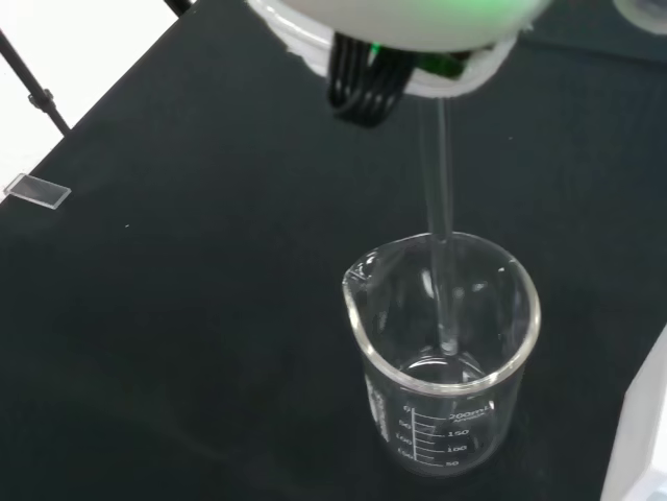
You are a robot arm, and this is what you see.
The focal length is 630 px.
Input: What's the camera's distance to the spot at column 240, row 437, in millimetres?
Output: approx. 311 millimetres
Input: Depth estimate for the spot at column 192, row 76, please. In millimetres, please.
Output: approx. 491 millimetres
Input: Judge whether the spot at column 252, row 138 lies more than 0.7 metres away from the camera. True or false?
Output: false
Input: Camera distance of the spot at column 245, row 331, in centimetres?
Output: approx. 34.7 centimetres
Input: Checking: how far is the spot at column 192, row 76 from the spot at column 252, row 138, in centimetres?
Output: approx. 9.1 centimetres
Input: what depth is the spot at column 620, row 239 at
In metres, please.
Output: approx. 0.355 metres
